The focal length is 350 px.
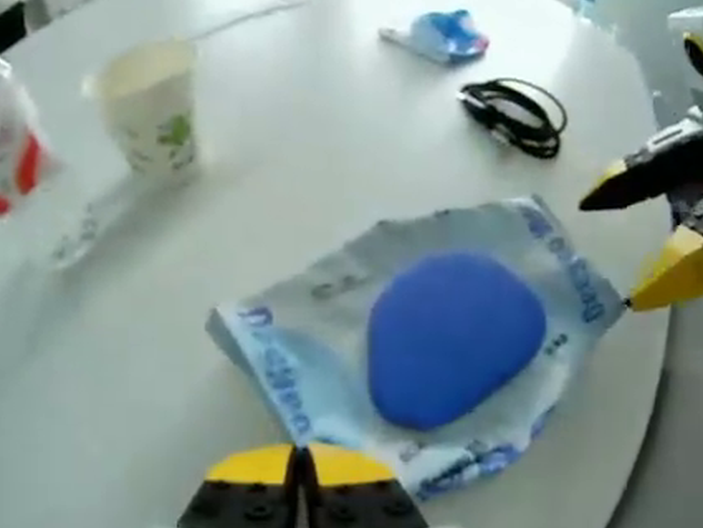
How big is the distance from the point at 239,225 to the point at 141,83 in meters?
0.11

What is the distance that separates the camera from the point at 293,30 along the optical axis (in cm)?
34.2

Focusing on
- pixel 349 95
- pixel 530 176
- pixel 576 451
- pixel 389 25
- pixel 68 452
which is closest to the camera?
pixel 68 452

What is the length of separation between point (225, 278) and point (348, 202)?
0.274 feet

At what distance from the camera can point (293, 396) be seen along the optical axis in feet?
0.42

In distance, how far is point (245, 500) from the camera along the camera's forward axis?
0.07 meters

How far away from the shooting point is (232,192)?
0.20 m

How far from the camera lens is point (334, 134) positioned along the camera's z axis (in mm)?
239

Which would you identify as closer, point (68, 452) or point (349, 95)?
point (68, 452)

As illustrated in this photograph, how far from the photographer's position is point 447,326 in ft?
0.52

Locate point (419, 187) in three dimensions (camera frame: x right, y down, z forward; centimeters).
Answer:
(4.4, -4.9, 22.1)

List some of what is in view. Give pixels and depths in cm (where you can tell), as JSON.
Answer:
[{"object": "clear plastic bag", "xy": [300, 331]}, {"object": "paper cup", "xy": [153, 115], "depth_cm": 14.6}]

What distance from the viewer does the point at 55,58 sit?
31.9cm

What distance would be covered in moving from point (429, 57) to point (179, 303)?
0.35 meters

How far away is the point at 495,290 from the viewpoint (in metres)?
0.17

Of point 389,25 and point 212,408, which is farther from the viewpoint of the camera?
point 389,25

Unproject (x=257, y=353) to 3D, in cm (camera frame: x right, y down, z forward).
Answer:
(-3.7, 3.5, 13.1)

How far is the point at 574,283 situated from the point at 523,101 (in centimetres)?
22.0
